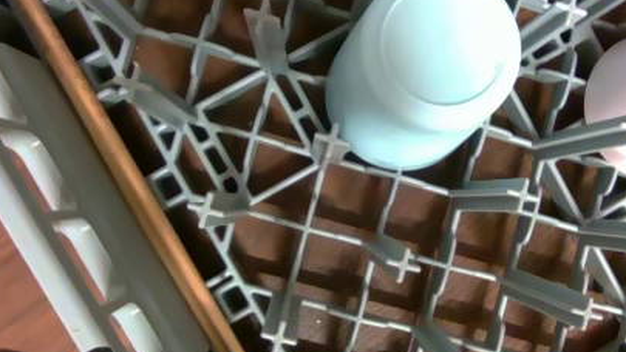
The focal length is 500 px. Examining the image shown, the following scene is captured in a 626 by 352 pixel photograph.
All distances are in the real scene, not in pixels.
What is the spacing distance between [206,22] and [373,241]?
0.139m

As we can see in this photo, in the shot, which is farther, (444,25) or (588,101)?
(588,101)

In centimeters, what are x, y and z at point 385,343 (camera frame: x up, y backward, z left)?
(-9.4, -27.3, -4.1)

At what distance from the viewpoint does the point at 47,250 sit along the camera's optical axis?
176 millimetres

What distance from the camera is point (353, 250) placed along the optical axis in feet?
0.903

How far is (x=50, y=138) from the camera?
22.3 cm

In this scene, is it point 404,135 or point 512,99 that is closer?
point 404,135

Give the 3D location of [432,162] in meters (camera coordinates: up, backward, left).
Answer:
(0.006, -0.246, -0.059)

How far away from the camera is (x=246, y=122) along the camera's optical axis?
0.272 m

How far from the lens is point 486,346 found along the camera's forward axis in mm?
258

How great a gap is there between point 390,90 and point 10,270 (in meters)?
0.228

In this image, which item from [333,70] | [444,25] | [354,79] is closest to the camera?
[444,25]

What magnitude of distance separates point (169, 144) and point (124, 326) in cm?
9.9

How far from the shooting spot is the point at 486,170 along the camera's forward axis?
0.899 ft

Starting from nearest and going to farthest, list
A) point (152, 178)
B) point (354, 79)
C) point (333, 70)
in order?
point (354, 79) < point (333, 70) < point (152, 178)

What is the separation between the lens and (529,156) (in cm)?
27.4

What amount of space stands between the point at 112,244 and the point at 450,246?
0.531ft

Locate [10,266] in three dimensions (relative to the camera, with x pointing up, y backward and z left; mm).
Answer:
(-48, -276, 160)

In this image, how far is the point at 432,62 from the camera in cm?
17.0

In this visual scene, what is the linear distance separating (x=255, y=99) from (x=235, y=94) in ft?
0.037

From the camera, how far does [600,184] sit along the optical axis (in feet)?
0.854

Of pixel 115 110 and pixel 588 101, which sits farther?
pixel 115 110

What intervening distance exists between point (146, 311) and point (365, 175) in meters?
0.131
